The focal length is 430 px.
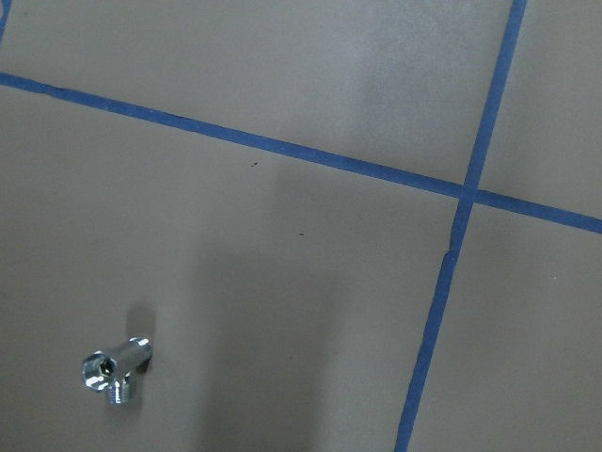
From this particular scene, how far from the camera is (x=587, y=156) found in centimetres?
30.9

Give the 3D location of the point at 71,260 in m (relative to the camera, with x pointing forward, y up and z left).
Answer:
(0.345, -0.029, 0.183)

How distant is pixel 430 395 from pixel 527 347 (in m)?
0.08

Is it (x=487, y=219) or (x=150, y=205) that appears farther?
(x=150, y=205)

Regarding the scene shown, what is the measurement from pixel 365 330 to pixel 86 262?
0.23 metres

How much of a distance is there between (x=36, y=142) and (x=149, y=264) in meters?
0.14

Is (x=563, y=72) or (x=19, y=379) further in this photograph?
(x=19, y=379)

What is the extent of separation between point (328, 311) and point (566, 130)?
21.6 centimetres

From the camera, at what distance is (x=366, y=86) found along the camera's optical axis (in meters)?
0.33

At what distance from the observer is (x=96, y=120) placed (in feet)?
1.14

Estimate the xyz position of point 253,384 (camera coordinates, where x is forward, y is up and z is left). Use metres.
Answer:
(0.328, -0.121, 0.036)

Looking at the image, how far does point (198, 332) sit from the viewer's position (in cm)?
33.3

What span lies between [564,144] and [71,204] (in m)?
0.38

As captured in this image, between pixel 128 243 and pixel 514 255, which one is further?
pixel 128 243

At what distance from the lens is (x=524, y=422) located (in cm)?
30.8

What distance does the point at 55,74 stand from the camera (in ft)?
1.15

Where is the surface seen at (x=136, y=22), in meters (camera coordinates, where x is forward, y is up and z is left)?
(0.346, 0.162, 0.131)

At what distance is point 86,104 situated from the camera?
348 mm

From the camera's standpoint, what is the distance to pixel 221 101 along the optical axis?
337 millimetres

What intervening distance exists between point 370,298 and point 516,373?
0.380 feet

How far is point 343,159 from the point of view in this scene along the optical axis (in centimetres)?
32.6
